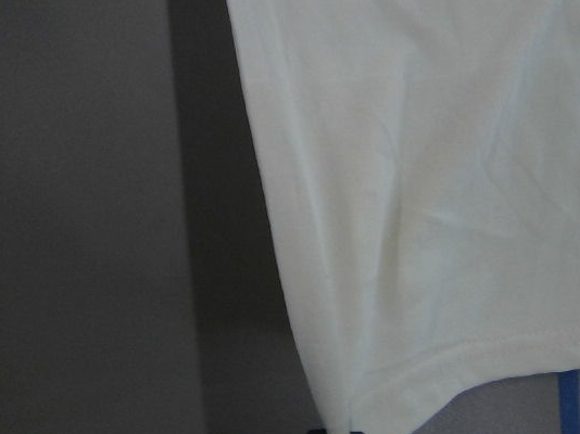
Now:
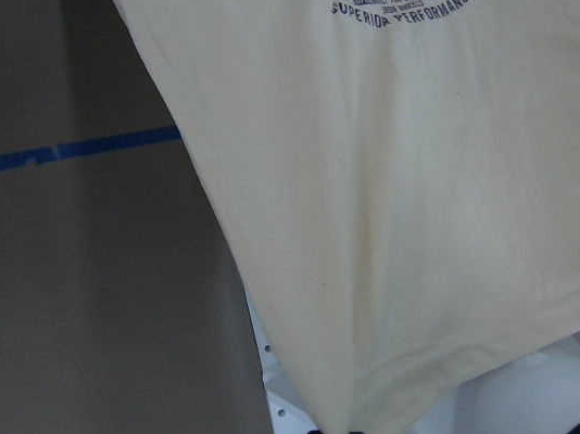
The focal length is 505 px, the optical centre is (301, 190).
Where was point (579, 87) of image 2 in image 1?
out of view
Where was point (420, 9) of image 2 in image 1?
out of view
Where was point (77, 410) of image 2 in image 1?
out of view
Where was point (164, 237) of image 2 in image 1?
out of view
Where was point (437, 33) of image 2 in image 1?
out of view
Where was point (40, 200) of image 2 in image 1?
out of view
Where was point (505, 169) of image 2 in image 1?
out of view
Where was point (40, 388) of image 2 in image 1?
out of view
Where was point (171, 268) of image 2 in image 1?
out of view
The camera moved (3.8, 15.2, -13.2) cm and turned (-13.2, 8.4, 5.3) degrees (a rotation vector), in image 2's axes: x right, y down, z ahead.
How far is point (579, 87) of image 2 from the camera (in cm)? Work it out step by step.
Match in image 1: out of view, so can't triangulate
Depth ≈ 39.6 cm
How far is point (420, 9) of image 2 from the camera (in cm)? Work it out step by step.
Match in image 1: out of view, so can't triangulate
Depth ≈ 37.4 cm
